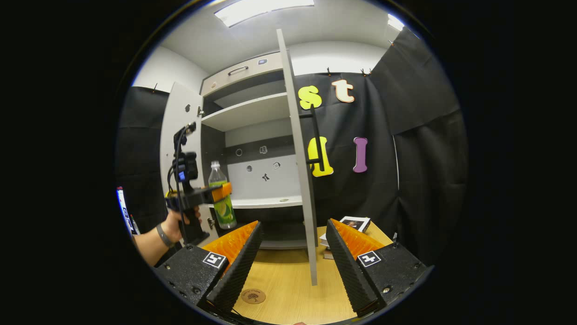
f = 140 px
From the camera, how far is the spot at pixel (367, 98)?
39.1in
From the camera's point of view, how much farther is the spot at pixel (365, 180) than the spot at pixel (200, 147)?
14.9in
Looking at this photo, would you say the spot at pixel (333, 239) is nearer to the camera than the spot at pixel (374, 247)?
No
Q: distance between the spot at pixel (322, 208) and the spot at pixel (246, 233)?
38.3in
